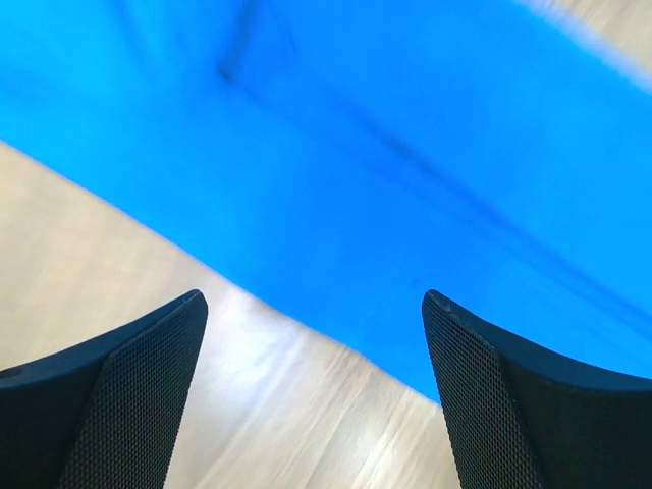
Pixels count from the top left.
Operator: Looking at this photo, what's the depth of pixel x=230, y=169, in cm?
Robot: About 24.6cm.
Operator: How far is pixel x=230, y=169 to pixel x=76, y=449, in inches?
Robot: Roughly 7.6in.
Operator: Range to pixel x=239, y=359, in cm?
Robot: It's roughly 25.4cm from the lens.
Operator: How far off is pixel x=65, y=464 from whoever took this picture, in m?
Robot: 0.072m, roughly.
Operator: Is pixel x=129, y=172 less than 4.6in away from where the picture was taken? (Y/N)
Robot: N
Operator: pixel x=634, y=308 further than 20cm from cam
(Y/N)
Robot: Y
